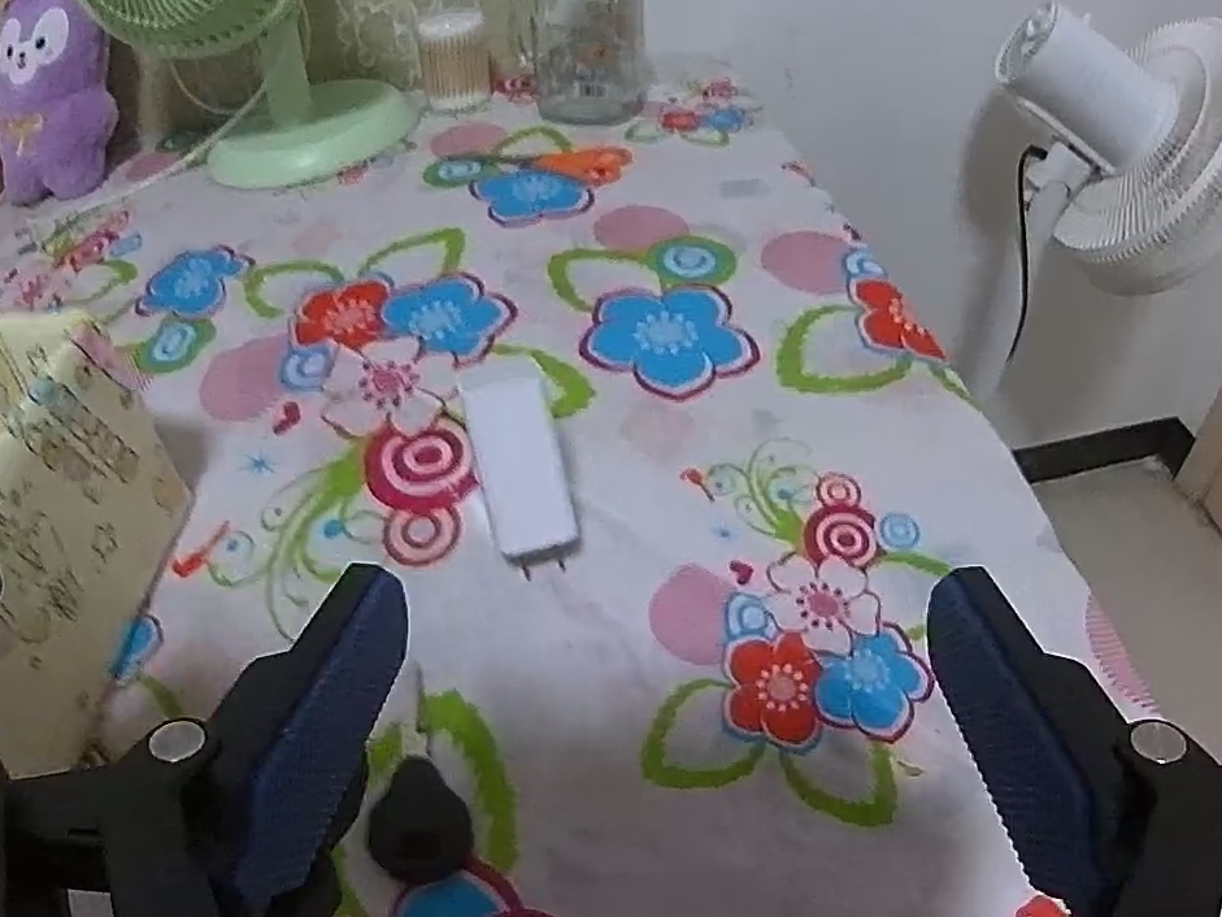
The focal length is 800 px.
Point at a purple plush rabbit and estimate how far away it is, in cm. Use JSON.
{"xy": [55, 111], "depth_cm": 49.1}
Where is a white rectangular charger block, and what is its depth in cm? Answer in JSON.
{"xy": [516, 451], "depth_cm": 24.6}
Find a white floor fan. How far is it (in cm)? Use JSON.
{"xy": [1173, 134], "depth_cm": 57.3}
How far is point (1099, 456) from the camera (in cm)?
123.9
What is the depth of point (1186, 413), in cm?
118.2
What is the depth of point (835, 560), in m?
0.27
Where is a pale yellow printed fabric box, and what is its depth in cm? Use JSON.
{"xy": [69, 492], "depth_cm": 20.5}
